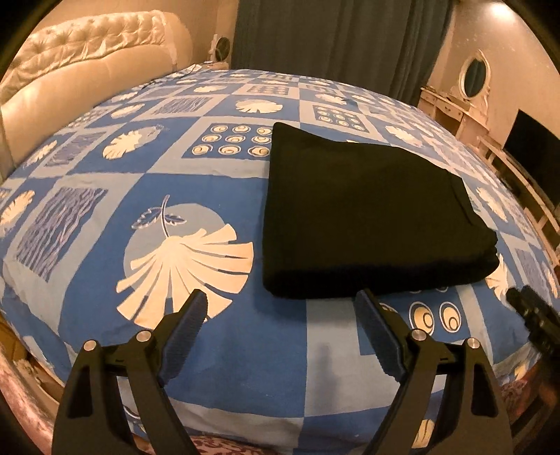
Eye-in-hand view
the blue patterned bedspread at (x=174, y=209)/the black pants at (x=367, y=217) farther from lens = the blue patterned bedspread
the spot at (x=122, y=130) distance from viewpoint = 14.7 inches
less depth (the spot at (x=308, y=183) vs the spot at (x=236, y=350)) = the spot at (x=236, y=350)
sensor-to-spot at (x=387, y=120) distance = 24.8 inches
